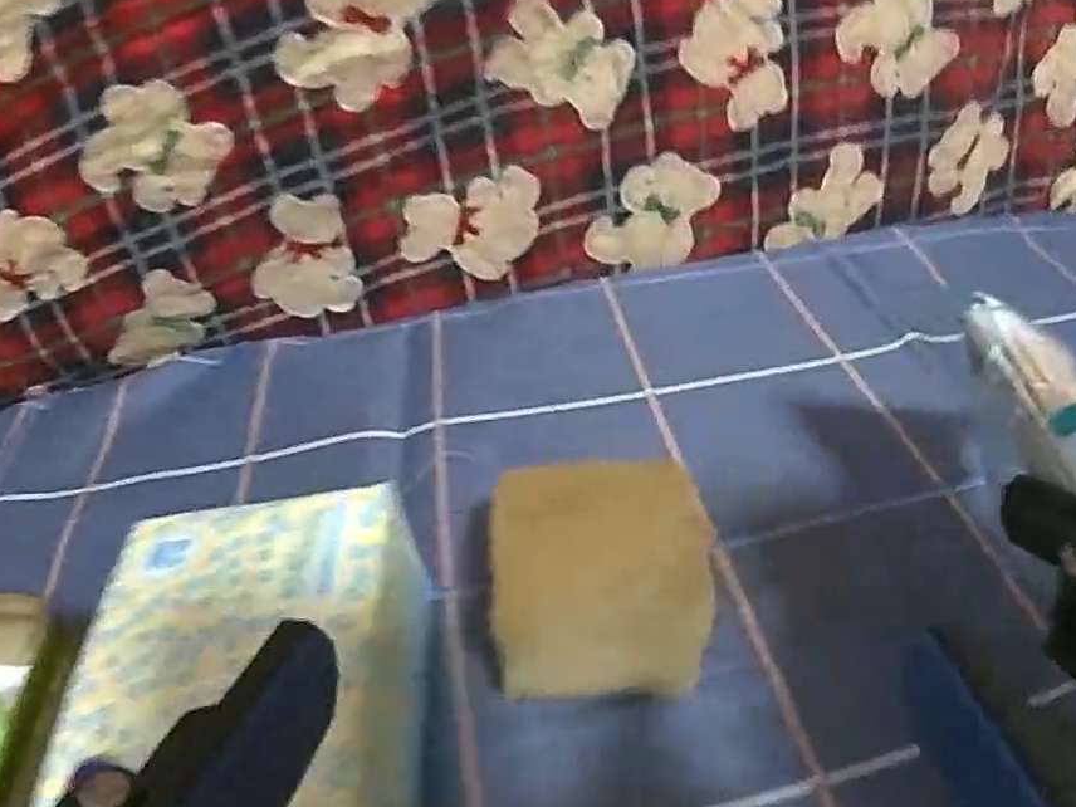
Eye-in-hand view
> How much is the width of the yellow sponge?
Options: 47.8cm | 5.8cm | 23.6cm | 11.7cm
5.8cm
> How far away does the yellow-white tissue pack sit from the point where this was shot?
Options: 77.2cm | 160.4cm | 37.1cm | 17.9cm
17.9cm
